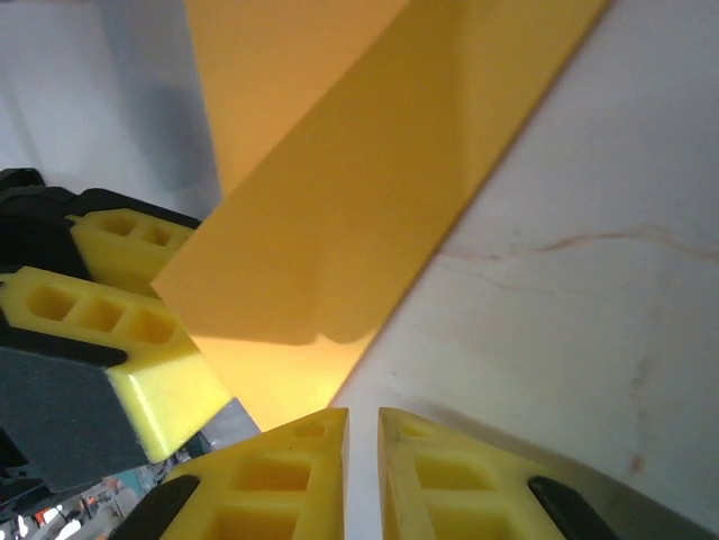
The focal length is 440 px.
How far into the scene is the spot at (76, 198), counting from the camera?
~139 millimetres.

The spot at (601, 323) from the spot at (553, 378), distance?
~14 millimetres.

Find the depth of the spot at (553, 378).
~69 millimetres.

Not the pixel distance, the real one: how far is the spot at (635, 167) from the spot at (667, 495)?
~46 millimetres.

